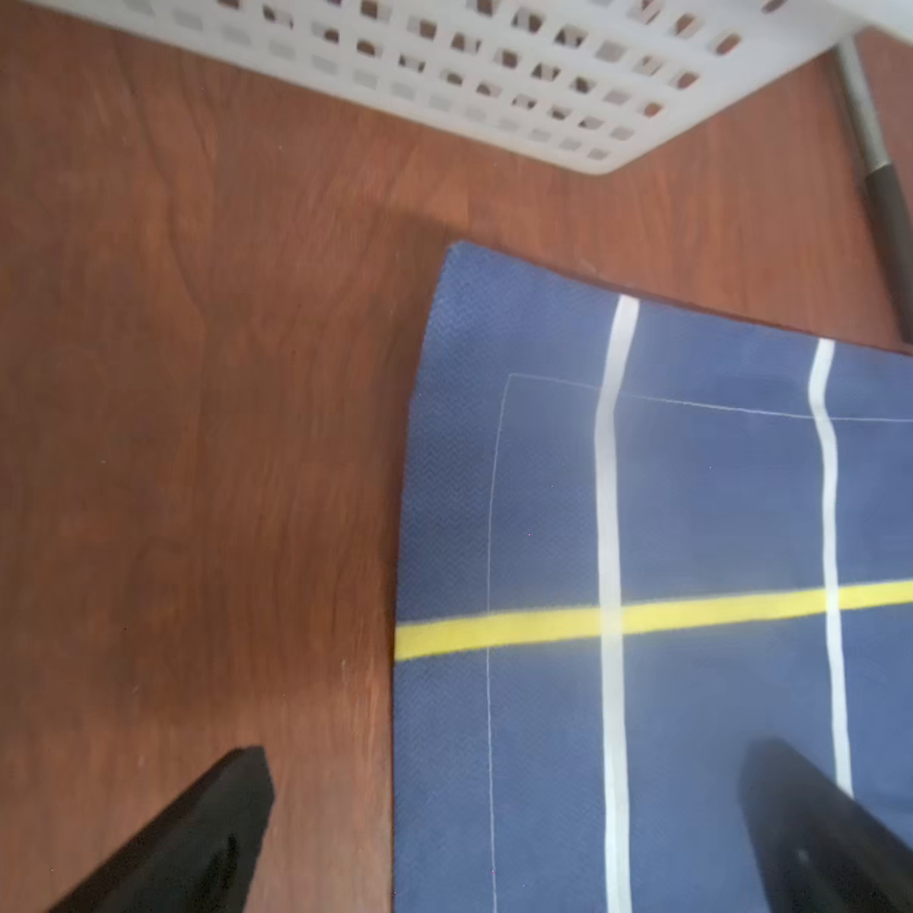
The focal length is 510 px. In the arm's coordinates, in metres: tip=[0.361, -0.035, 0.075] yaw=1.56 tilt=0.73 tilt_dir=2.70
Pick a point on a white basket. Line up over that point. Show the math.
White basket: pixel (559, 81)
Going straight down, the gripper lands at: (444, 677)
Gap right in the image ≈ 0.016 m
Gap up in the image ≈ 0.149 m
Image right, in the arm's axes = (cos(yaw), sin(yaw)) = (cos(1.56), sin(1.56)) = (0.011, 1.000)
Image up, in the arm's axes = (-sin(yaw), cos(yaw)) = (-1.000, 0.011)
Move = gap right · image right + gap up · image up = 0.016 · (0.011, 1.000) + 0.149 · (-1.000, 0.011) = (-0.149, 0.018) m
New position = tip + move = (0.361, -0.035) + (-0.149, 0.018) = (0.212, -0.017) m
Distance to move = √((-0.149)² + 0.018²) = 0.150 m
Already lined up (within 0.02 m)? 0.150 ≥ 0.02, so no
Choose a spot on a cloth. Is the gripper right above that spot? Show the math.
Cloth: pixel (899, 534)
Going straight down, the gripper lands at: (444, 677)
Gap right in the image ≈ 0.206 m
Gap up in the image ≈ 0.041 m
Image right, in the arm's axes = (cos(yaw), sin(yaw)) = (cos(1.56), sin(1.56)) = (0.011, 1.000)
Image up, in the arm's axes = (-sin(yaw), cos(yaw)) = (-1.000, 0.011)
Move = gap right · image right + gap up · image up = 0.206 · (0.011, 1.000) + 0.041 · (-1.000, 0.011) = (-0.039, 0.206) m
New position = tip + move = (0.361, -0.035) + (-0.039, 0.206) = (0.322, 0.171) m
Distance to move = √((-0.039)² + 0.206²) = 0.210 m
Lined up (within 0.02 m)? 0.210 ≥ 0.02, so no
